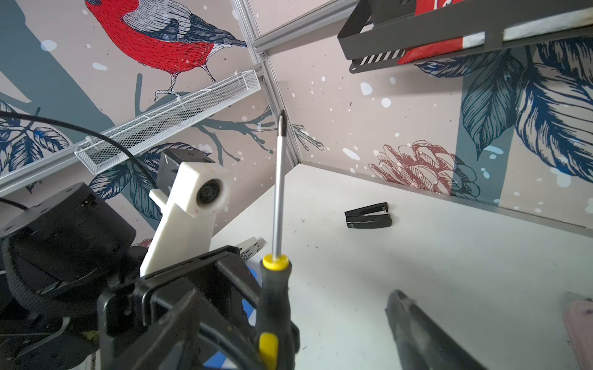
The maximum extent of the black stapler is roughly 0.10 meters.
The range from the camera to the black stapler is 0.49 meters.
